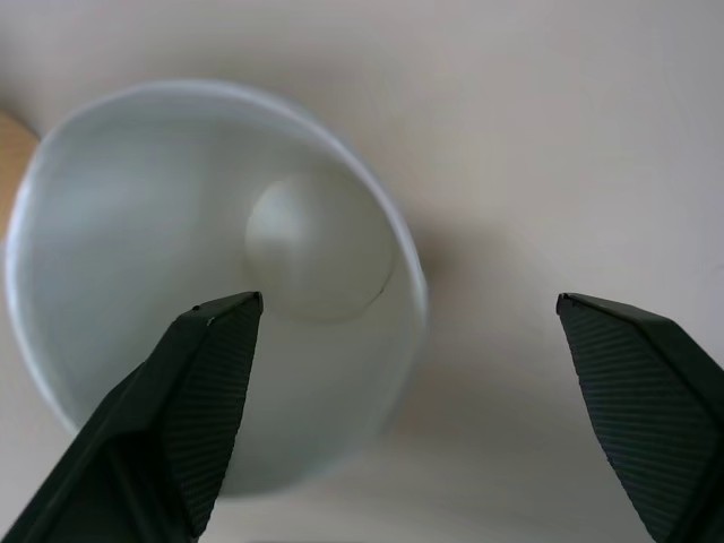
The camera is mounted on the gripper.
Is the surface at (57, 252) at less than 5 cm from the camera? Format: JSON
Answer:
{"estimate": false}
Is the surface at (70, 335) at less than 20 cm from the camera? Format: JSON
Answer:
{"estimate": true}
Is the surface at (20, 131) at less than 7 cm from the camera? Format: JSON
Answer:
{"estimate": false}
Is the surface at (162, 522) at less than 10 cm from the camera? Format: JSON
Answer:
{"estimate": true}
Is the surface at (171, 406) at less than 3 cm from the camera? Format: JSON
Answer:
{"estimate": false}
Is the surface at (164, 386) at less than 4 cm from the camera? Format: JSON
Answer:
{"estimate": false}
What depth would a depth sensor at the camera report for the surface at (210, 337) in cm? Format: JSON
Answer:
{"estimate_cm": 7}
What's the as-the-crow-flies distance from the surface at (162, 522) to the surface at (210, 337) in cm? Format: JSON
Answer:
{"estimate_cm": 3}
